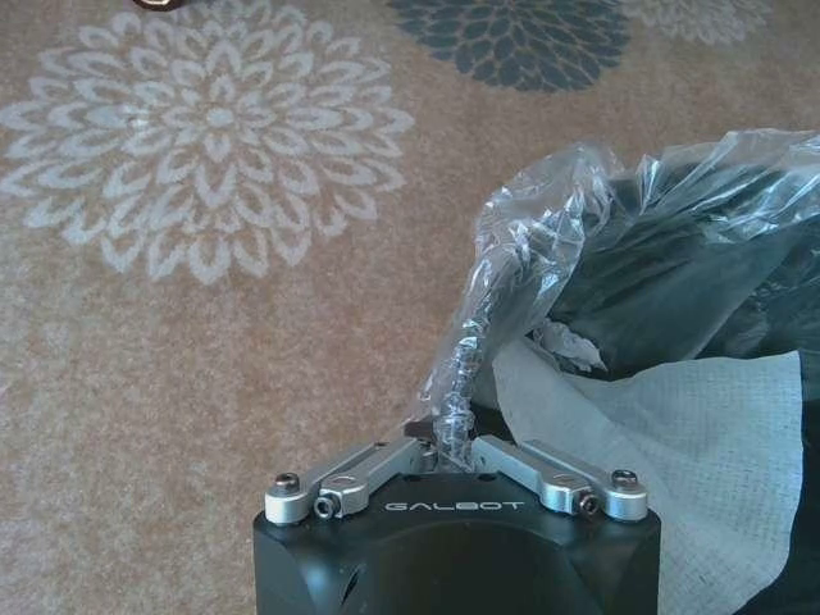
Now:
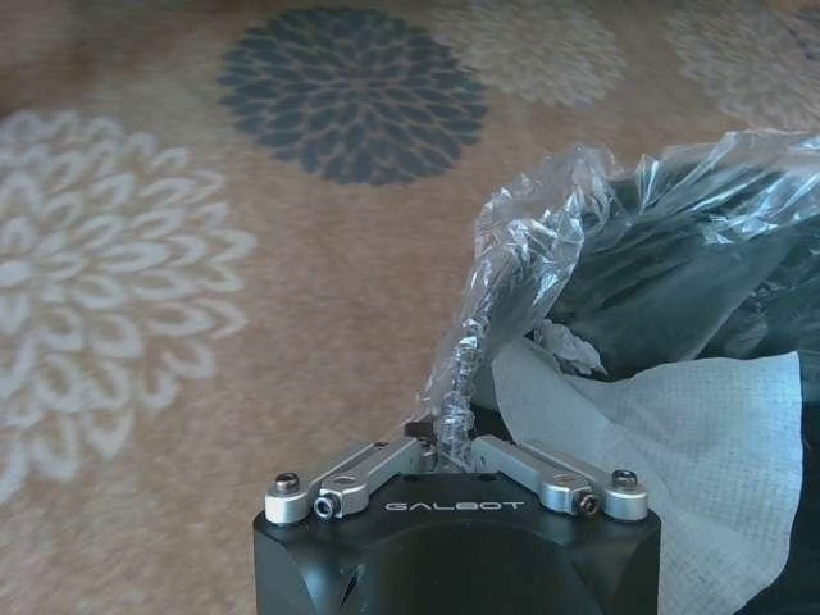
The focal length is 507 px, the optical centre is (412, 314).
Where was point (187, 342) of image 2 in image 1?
[356, 191]
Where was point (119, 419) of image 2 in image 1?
[300, 239]
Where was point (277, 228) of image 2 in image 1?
[433, 113]
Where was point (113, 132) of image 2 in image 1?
[298, 18]
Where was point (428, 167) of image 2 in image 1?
[570, 81]
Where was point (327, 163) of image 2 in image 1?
[478, 66]
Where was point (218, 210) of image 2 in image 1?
[383, 92]
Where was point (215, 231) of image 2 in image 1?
[381, 108]
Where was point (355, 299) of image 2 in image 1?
[498, 179]
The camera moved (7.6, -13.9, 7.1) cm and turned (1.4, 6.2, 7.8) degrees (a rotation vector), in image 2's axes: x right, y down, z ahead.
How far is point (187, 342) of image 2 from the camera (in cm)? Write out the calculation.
Match in image 1: (356, 191)
Lens distortion: small
With the camera's turn undone = (356, 191) rotated by (-1.4, -6.2, -7.8) degrees = (284, 214)
Shift in y = 214 − 342 = -128 px
Pixels from centre = 214 − 314 = -100 px
Depth = (focal length × move down − pixels from centre × move ahead) / shift = (507 × (-13.9) − (-100) × 7.1) / (-128) = (-7047.3 − (-710)) / (-128) = -6337.3 / (-128) = 49.5 cm
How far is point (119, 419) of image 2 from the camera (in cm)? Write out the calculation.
Match in image 1: (300, 239)
Lens distortion: small
With the camera's turn undone = (300, 239) rotated by (-1.4, -6.2, -7.8) degrees = (233, 270)
Shift in y = 270 − 419 = -149 px
Pixels from centre = 270 − 314 = -44 px
Depth = (focal length × move down − pixels from centre × move ahead) / shift = (507 × (-13.9) − (-44) × 7.1) / (-149) = (-7047.3 − (-312.4)) / (-149) = -6734.9 / (-149) = 45.2 cm
